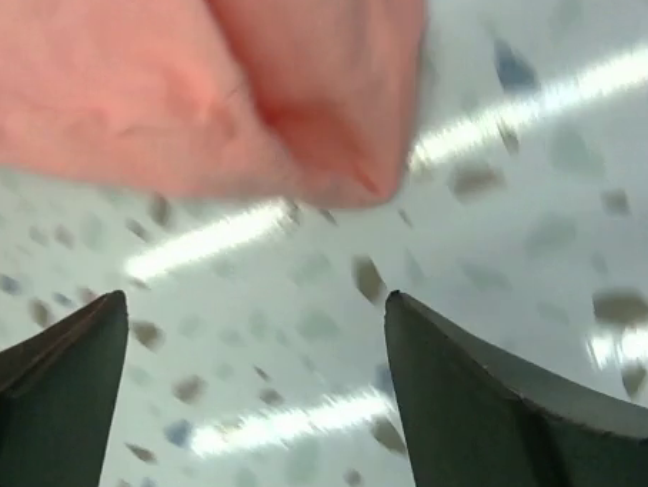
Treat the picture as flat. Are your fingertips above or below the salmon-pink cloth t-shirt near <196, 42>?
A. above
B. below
B
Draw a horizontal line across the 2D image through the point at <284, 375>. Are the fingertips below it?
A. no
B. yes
A
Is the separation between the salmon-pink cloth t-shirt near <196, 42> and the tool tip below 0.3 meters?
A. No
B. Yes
B
